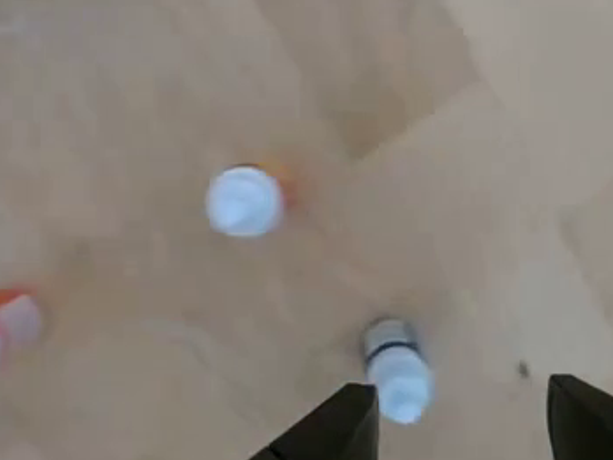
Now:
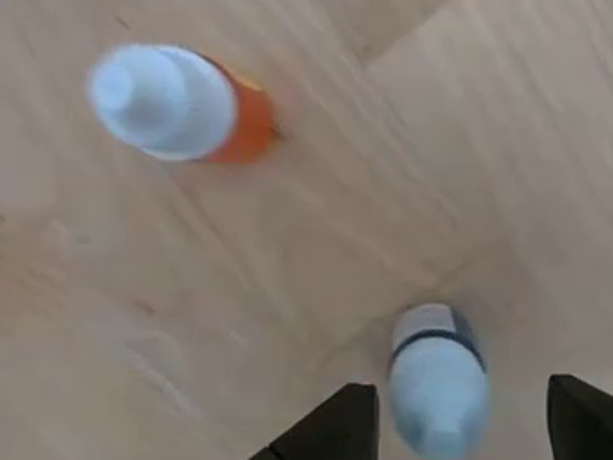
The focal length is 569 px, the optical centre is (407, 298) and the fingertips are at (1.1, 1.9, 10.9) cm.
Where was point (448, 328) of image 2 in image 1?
[404, 339]
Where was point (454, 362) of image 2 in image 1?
[409, 364]
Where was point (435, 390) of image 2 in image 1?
[400, 385]
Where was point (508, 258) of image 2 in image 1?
[441, 290]
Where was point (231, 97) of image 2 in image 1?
[279, 191]
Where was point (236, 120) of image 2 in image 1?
[283, 208]
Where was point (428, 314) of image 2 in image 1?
[391, 328]
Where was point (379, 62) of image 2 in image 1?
[364, 159]
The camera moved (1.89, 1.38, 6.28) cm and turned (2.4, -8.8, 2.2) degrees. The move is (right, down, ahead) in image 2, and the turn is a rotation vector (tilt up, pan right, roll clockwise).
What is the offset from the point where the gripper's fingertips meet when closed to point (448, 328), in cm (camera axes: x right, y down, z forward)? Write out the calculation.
In image 1: (404, 339)
Lens distortion: small
Without the rotation = (404, 339) rotated by (-2.4, 8.8, -2.2) degrees = (494, 362)
Disparity in x = 494 - 448 = 46 px
Pixels from centre = 494 - 407 = 87 px
Depth = (focal length * move right - pixels from centre * move ahead) / disparity = (569 * 1.89 - 87 * 6.28) / 46 = (1075.41 - 546.36) / 46 = 529.05 / 46 = 11.5 cm
Right of the camera = (x - centre x) * depth / focal length = (448 - 407) * 11.5 / 569 = 0.8 cm
Down from the camera = (y - centre y) * depth / focal length = (328 - 298) * 11.5 / 569 = 0.6 cm
From the fingertips = (right, down, depth) - fingertips = (0.8, 0.6, 11.5) - (1.1, 1.9, 10.9) = (-0.3, -1.3, 0.6) cm
Between the fingers? maybe
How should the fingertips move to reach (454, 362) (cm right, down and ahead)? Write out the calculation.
In image 1: (409, 364)
Lens distortion: small
Without the rotation = (409, 364) rotated by (-2.4, 8.8, -2.2) degrees = (500, 388)
Disparity in x = 500 - 454 = 46 px
Pixels from centre = 500 - 407 = 93 px
Depth = (focal length * move right - pixels from centre * move ahead) / disparity = (569 * 1.89 - 93 * 6.28) / 46 = (1075.41 - 584.04) / 46 = 491.37 / 46 = 10.7 cm
Right of the camera = (x - centre x) * depth / focal length = (454 - 407) * 10.7 / 569 = 0.9 cm
Down from the camera = (y - centre y) * depth / focal length = (362 - 298) * 10.7 / 569 = 1.2 cm
From the fingertips = (right, down, depth) - fingertips = (0.9, 1.2, 10.7) - (1.1, 1.9, 10.9) = (-0.2, -0.7, -0.2) cm
Between the fingers? yes
